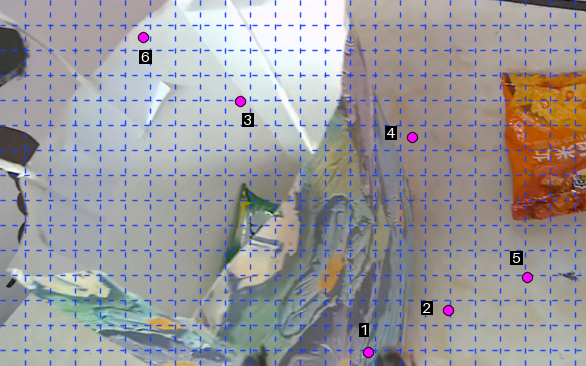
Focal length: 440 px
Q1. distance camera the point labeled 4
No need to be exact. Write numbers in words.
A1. forty-eight centimetres

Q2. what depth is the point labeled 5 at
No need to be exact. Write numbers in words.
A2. thirty-six centimetres

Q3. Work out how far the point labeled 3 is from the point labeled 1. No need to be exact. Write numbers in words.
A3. twenty-one centimetres

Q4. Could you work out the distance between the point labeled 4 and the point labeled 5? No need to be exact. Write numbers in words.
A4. eighteen centimetres

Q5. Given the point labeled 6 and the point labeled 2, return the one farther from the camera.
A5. the point labeled 2

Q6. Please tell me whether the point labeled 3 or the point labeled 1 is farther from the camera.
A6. the point labeled 3

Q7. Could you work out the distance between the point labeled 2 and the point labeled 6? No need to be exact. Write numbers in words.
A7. thirty-one centimetres

